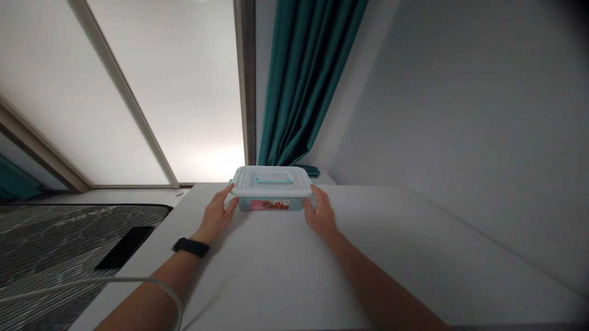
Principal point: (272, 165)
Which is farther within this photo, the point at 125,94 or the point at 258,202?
the point at 125,94

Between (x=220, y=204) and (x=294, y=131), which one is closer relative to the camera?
(x=220, y=204)

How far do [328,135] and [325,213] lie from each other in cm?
98.0

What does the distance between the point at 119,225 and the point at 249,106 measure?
39.68 inches

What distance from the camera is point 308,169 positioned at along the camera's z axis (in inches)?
46.12

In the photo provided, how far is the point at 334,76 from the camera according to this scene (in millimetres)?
711

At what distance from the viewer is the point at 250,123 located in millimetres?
1006

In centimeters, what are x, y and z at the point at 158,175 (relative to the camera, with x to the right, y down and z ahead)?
(-110.1, 13.2, 138.9)

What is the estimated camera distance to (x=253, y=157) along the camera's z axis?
3.915ft

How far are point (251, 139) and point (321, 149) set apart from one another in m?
0.59

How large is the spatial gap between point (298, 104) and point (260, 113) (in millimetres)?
265

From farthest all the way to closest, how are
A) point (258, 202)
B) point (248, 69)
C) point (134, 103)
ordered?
point (134, 103)
point (248, 69)
point (258, 202)

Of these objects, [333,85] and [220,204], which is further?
[333,85]

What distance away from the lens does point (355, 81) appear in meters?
0.89

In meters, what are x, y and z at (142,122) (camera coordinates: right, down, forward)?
(-0.913, -0.397, 1.011)

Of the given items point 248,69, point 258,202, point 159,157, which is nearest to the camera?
point 258,202

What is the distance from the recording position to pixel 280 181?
0.41 meters

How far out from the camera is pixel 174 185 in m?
1.53

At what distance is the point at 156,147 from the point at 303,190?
1.33 meters

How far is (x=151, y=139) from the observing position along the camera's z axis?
112.0 centimetres

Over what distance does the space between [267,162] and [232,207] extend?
2.407ft

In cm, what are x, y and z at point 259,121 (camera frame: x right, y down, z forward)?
(-8.5, -40.6, 100.2)

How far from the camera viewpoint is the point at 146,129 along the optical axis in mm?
1052
